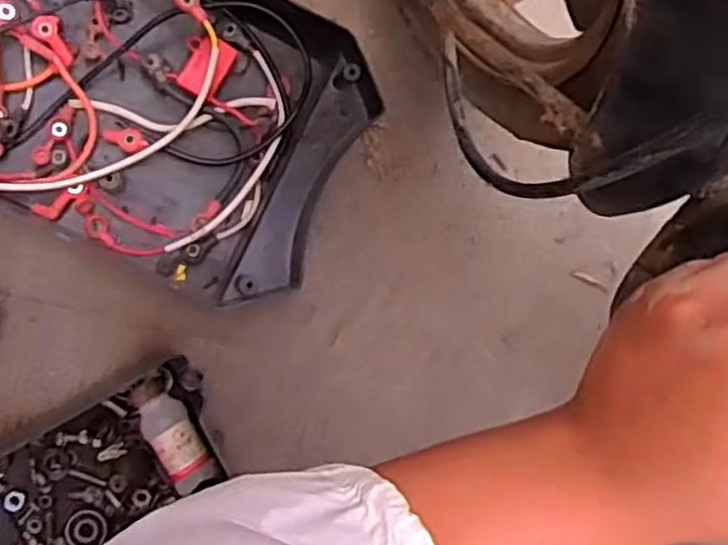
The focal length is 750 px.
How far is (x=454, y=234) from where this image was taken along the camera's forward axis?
0.60m

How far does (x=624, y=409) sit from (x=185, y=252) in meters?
0.35

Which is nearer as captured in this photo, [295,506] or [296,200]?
[295,506]

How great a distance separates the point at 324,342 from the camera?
58.2 cm

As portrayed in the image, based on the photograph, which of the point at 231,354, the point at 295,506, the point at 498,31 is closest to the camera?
the point at 295,506

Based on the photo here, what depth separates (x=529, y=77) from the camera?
414mm

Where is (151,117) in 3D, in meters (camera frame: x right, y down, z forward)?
(-0.160, -0.117, 0.539)

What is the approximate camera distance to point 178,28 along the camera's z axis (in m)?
0.57

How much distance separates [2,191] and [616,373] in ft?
1.36

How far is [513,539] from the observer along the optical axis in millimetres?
277

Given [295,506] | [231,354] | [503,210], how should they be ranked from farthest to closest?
[503,210]
[231,354]
[295,506]

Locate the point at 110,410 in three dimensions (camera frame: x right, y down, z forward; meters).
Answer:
(-0.183, 0.099, 0.524)

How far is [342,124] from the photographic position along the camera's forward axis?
535 mm

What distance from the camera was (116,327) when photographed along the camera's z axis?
0.54m

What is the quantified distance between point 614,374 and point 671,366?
0.078 ft

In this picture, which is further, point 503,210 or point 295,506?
point 503,210

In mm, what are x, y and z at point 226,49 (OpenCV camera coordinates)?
(-102, -164, 532)

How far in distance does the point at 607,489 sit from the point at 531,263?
1.181 ft

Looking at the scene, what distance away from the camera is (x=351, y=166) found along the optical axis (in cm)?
57.8

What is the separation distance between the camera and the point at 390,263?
0.59 meters

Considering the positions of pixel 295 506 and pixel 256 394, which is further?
pixel 256 394

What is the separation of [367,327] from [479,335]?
0.09m

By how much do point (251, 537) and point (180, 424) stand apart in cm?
25.9
